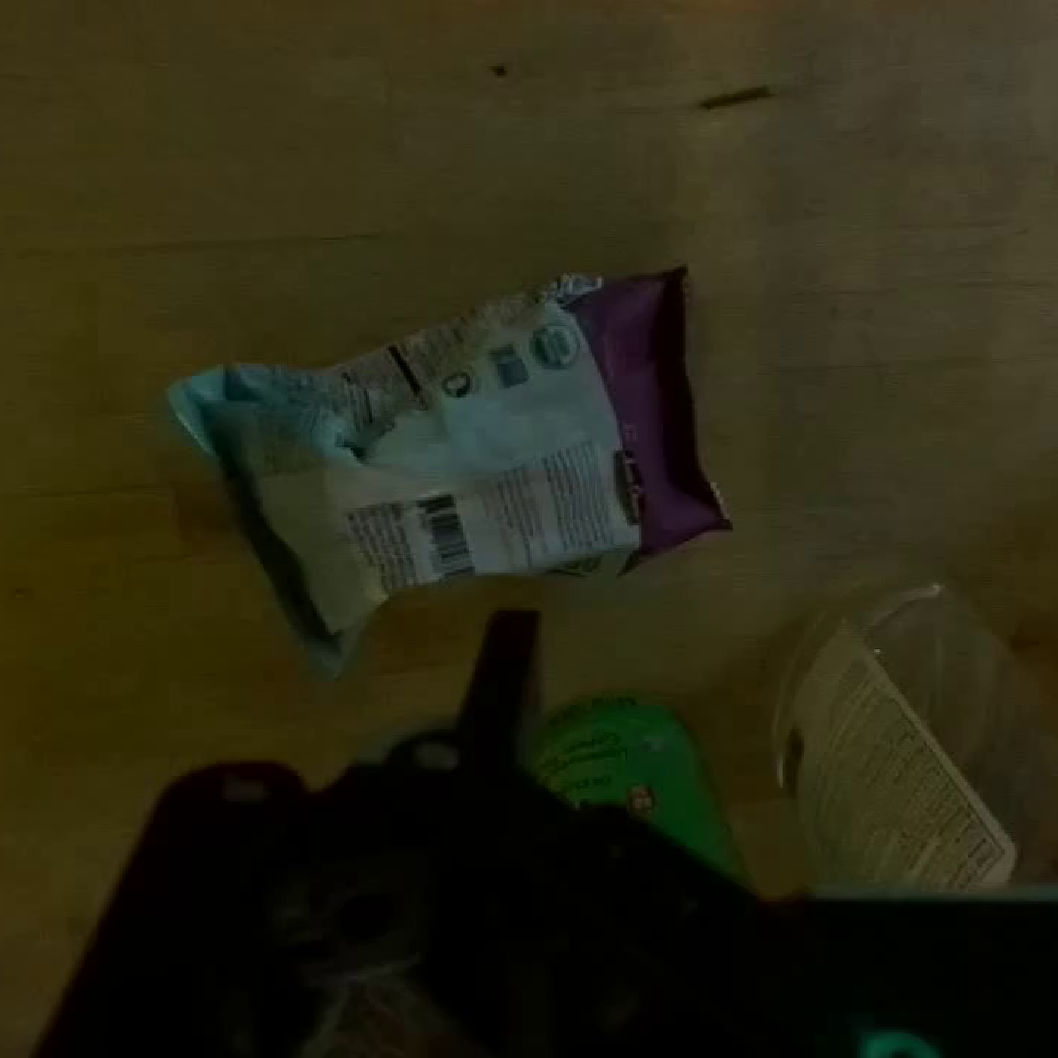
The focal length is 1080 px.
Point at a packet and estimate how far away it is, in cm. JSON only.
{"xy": [481, 453], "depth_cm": 27.9}
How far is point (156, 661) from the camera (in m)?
0.344
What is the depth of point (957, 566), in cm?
36.6
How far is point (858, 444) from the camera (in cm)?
34.5
